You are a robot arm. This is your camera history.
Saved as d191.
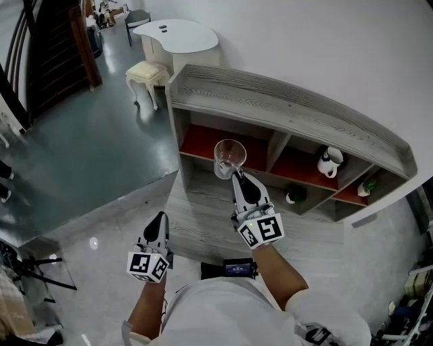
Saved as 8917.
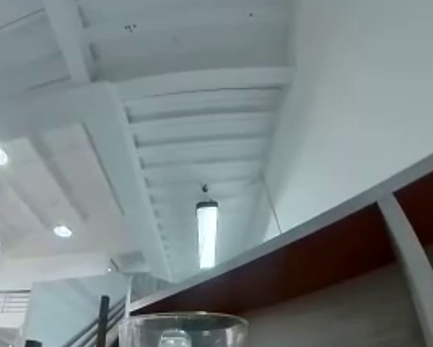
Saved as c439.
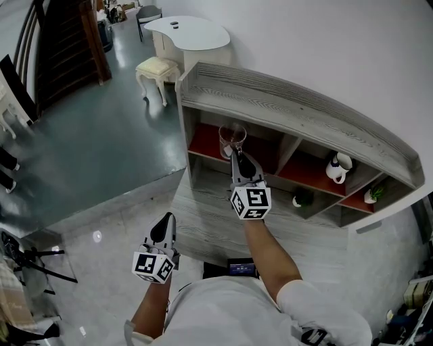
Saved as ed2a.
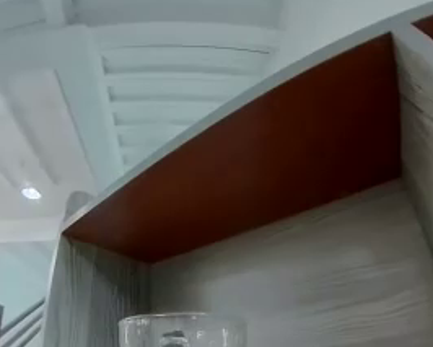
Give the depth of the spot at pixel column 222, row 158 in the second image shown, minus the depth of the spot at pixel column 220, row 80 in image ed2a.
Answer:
1.1 feet
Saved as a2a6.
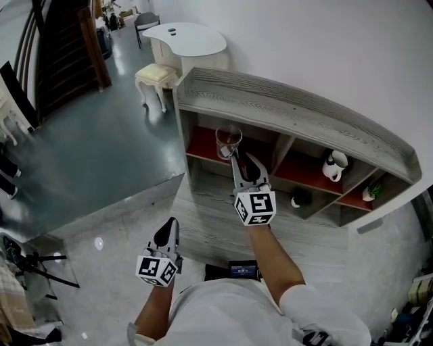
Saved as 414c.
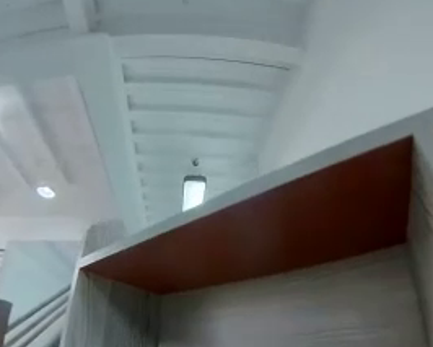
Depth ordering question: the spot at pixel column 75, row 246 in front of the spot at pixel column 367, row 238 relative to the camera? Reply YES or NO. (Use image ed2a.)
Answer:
NO
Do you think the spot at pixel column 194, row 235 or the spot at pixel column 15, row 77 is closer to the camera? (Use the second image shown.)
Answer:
The spot at pixel column 15, row 77
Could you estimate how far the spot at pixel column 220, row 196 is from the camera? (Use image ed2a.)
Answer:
Approximately 0.7 feet
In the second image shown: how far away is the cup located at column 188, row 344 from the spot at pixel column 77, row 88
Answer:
Approximately 5.4 feet
